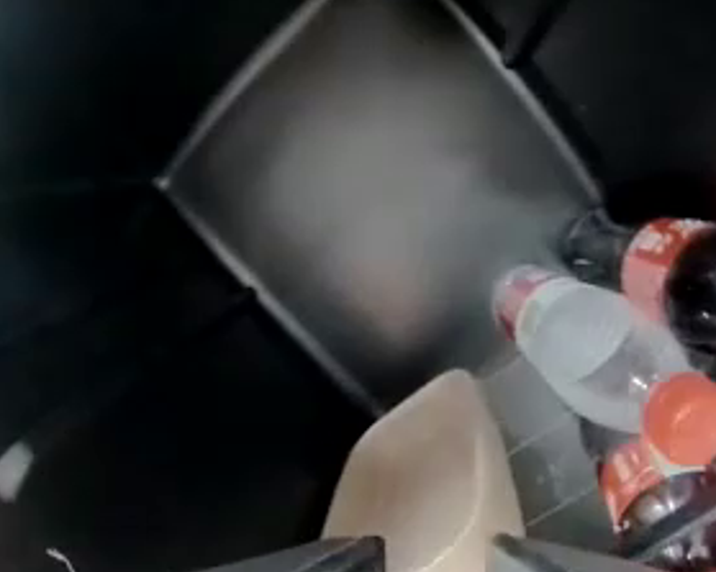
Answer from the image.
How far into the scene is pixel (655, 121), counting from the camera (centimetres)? Approximately 17.6 centimetres.
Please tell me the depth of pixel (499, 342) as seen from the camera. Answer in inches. Estimated at 14.1 inches.
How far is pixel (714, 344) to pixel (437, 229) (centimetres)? That's roughly 24.5 centimetres.
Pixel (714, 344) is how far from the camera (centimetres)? The camera is 13.4 centimetres from pixel (714, 344).
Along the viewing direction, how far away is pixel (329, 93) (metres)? 0.342 metres.
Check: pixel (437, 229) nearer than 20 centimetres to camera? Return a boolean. false
